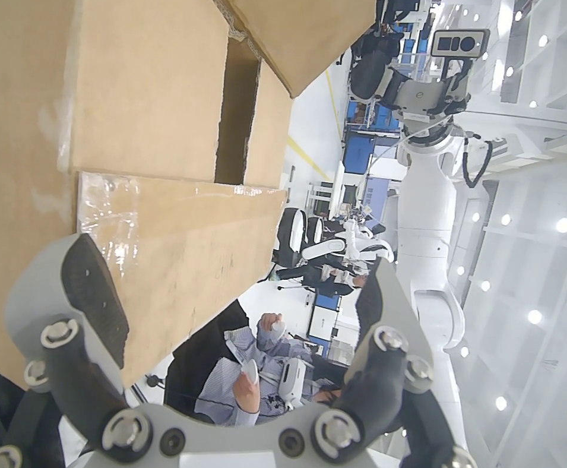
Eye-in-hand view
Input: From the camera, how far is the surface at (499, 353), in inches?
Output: 233.9 in or so.
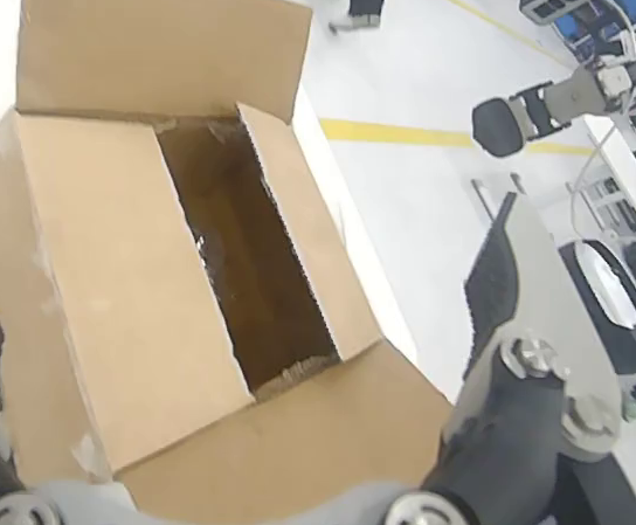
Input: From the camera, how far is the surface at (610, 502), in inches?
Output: 3.4 in or so.
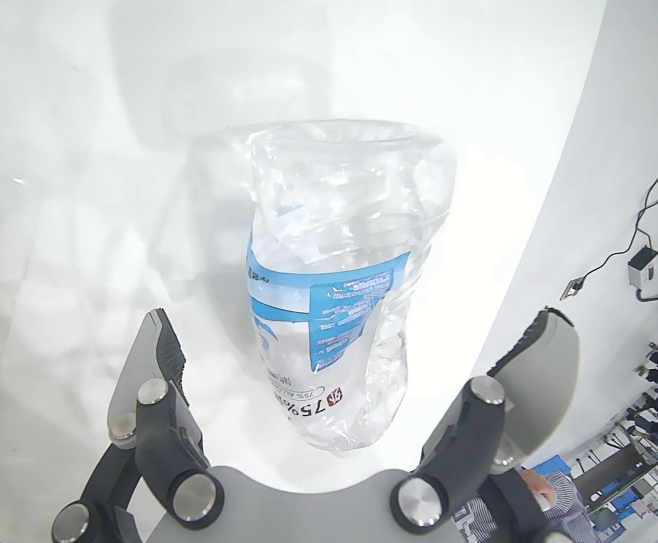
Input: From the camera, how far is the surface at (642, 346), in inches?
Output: 86.6 in or so.
